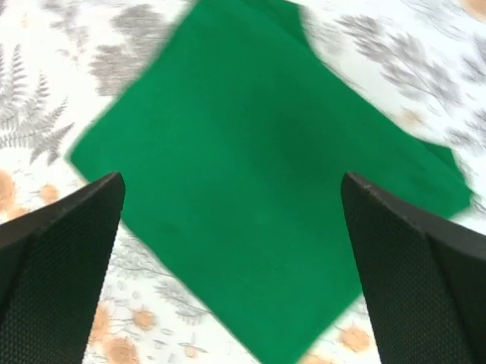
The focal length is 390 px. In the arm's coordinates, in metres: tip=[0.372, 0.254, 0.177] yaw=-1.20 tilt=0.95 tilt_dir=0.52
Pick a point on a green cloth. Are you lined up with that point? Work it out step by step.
Green cloth: at (233, 141)
Going straight down, the gripper lands at: (276, 166)
Offset right in the picture ~ -0.033 m
Offset up in the picture ~ 0.019 m
Picture right, in the arm's axes = (cos(yaw), sin(yaw)) = (cos(-1.20), sin(-1.20)) = (0.362, -0.932)
Picture up, in the arm's axes = (-sin(yaw), cos(yaw)) = (0.932, 0.362)
Move = offset right * picture right + offset up * picture up = -0.033 * (0.362, -0.932) + 0.019 * (0.932, 0.362) = (0.006, 0.038) m
New position = tip + move = (0.372, 0.254) + (0.006, 0.038) = (0.378, 0.292) m
Length of the move = sqrt(0.006**2 + 0.038**2) = 0.038 m
Lined up (within 0.02 m)? 0.038 >= 0.02, so no
